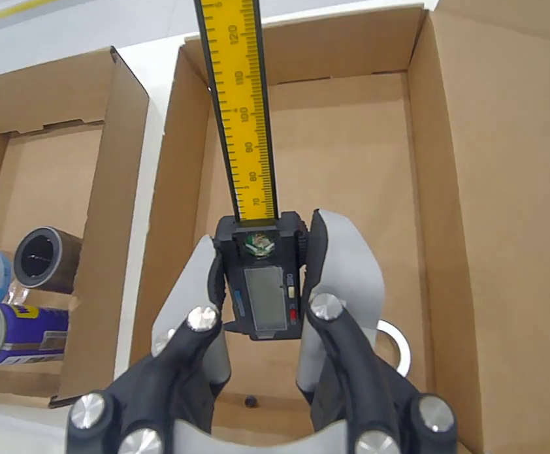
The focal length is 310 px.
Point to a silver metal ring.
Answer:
(396, 339)

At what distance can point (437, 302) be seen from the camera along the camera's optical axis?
0.726ft

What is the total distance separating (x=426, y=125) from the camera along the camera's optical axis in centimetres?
25.2

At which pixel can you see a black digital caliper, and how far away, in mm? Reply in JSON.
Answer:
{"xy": [234, 74], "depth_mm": 83}

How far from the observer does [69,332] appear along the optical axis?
0.714 ft

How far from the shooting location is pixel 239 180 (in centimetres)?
10.1

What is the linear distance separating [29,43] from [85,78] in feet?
7.664

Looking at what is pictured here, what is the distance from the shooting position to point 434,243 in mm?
231

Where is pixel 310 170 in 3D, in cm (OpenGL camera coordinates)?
(3.4, 5.2, -29.3)

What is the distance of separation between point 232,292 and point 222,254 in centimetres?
2.0

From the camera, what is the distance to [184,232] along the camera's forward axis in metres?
0.280

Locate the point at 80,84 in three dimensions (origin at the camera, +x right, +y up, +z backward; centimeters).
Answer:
(-20.4, 15.0, -32.2)

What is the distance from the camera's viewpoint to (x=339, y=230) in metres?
0.104

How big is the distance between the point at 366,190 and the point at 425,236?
2.43 inches

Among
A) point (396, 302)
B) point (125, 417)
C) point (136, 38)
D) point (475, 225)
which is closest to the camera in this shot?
point (125, 417)

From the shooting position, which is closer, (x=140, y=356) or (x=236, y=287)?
(x=236, y=287)

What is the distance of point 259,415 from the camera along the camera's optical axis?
218mm

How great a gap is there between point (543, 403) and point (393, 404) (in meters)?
0.166

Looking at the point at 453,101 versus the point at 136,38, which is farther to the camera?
the point at 136,38
